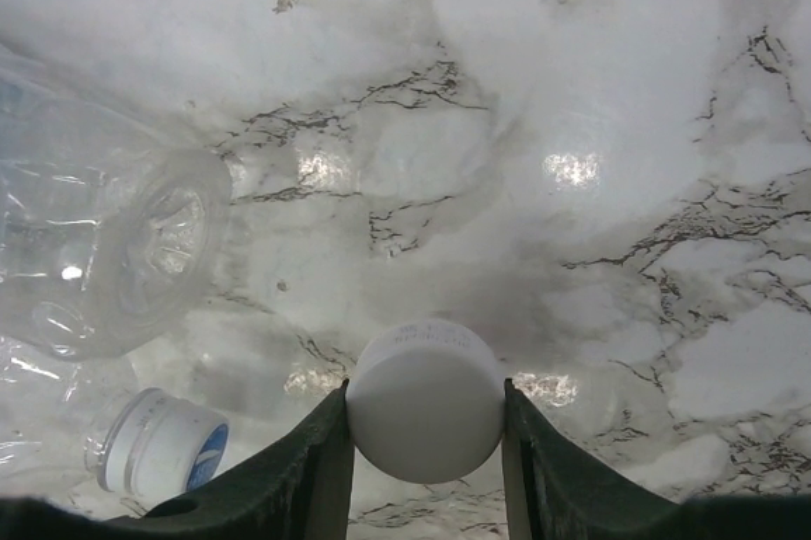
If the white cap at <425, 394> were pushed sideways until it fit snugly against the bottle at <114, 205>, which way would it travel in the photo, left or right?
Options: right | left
left
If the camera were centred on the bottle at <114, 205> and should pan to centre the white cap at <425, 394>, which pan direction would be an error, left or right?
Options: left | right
left
